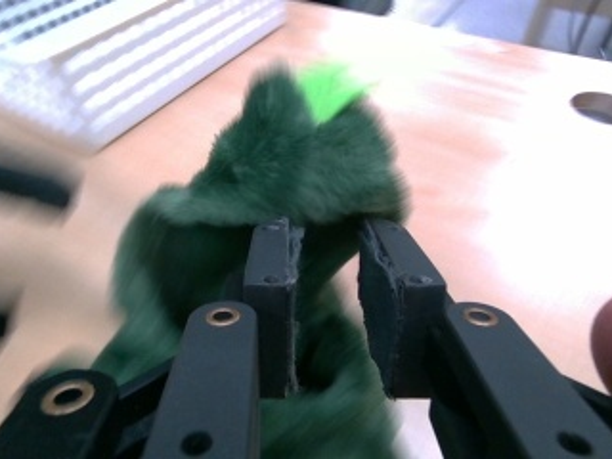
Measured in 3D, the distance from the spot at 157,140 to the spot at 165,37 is 8.3 cm.
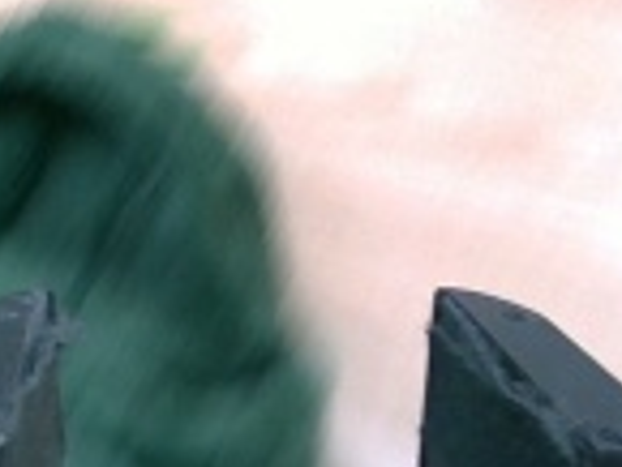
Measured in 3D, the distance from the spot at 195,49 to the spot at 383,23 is 5.3 cm.
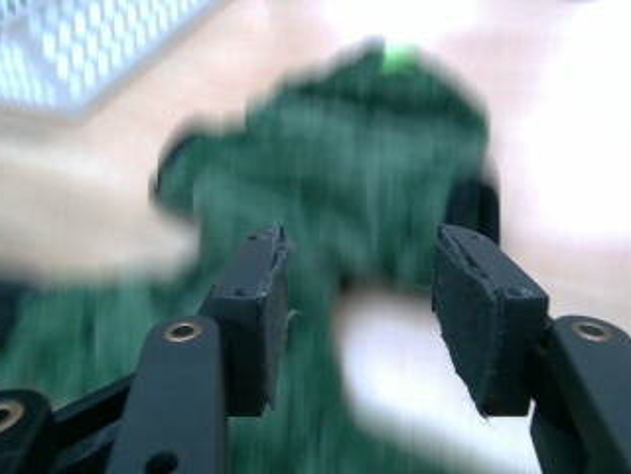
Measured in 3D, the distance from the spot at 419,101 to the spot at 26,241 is 24.0 cm.
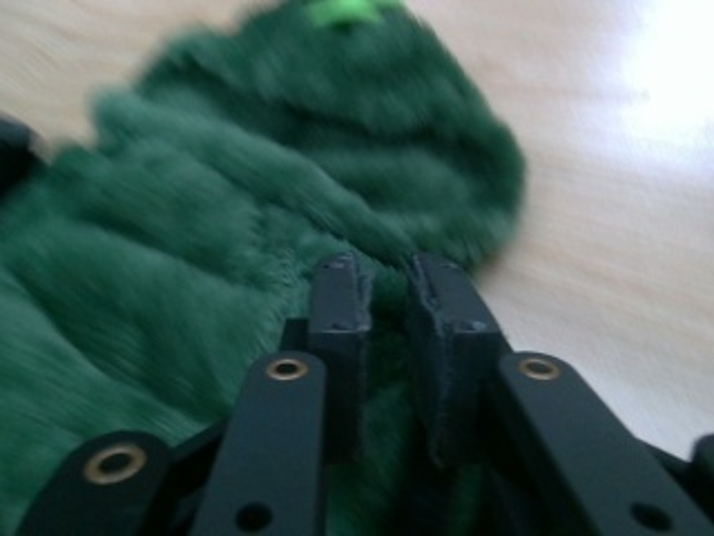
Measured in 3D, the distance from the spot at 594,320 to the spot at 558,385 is 6.0 cm.
